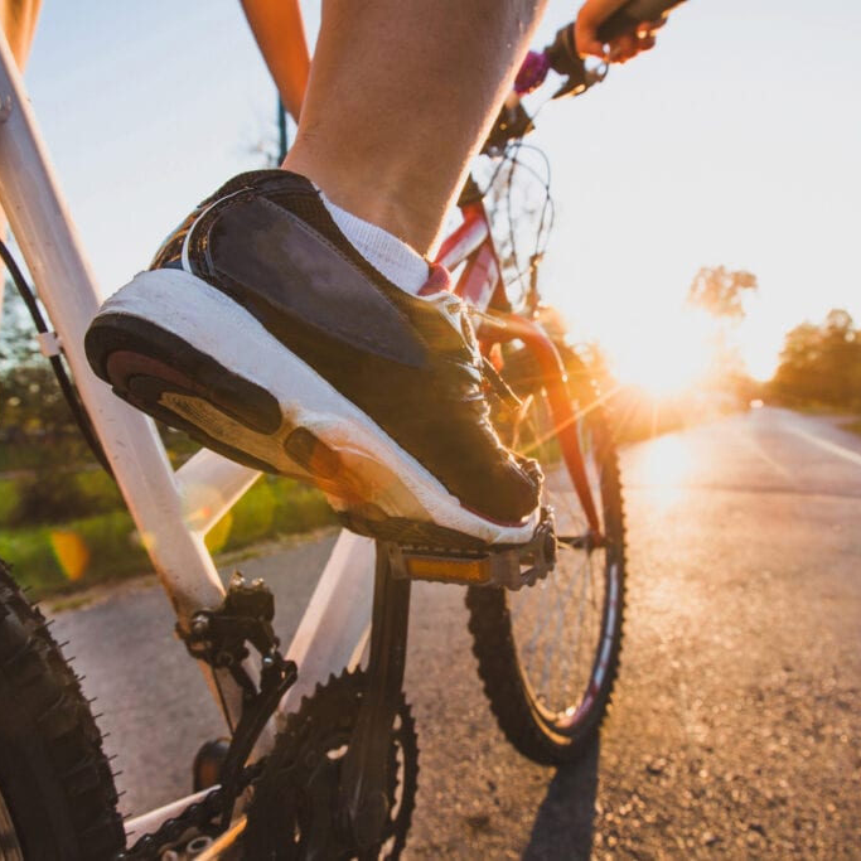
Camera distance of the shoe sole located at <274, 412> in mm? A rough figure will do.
about 421 mm

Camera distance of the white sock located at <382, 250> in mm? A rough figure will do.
about 477 mm

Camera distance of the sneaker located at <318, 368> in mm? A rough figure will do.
about 452 mm

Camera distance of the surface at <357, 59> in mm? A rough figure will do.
about 487 mm

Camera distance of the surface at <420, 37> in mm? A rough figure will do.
about 480 mm

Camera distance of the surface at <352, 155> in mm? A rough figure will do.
about 485 mm

